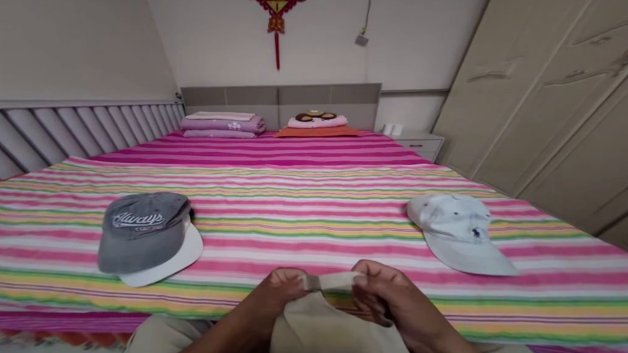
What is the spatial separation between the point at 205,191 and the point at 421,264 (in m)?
0.713

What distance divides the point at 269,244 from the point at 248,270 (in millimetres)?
85

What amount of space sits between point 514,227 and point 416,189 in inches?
10.61

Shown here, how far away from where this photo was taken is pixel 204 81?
6.057 feet

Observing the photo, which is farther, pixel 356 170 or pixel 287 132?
pixel 287 132

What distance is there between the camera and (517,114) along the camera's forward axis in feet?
5.066

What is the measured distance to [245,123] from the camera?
159.3cm

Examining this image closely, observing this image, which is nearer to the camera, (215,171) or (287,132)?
(215,171)

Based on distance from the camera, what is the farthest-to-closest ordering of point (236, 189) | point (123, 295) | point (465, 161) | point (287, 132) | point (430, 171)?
point (465, 161) → point (287, 132) → point (430, 171) → point (236, 189) → point (123, 295)

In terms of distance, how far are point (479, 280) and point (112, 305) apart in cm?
74.0

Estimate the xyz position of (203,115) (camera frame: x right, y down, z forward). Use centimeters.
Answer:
(-94.5, -69.2, 154.5)

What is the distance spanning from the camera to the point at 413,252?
19.46 inches

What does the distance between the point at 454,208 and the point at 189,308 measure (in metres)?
0.641

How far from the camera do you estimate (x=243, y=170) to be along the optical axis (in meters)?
0.888

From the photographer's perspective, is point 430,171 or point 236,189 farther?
point 430,171

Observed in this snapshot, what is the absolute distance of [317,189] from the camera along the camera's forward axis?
74.2 centimetres

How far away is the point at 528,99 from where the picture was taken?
1.456 meters

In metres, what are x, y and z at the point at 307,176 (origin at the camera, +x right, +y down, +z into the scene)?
(-0.034, 0.003, 0.862)

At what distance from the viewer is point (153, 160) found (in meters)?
0.993

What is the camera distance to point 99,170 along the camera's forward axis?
0.835m

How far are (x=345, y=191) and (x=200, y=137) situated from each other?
1596mm

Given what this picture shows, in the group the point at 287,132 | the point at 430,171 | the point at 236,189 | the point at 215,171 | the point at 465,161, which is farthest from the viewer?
the point at 465,161

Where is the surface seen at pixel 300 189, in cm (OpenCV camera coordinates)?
(-5.7, 6.7, 73.5)
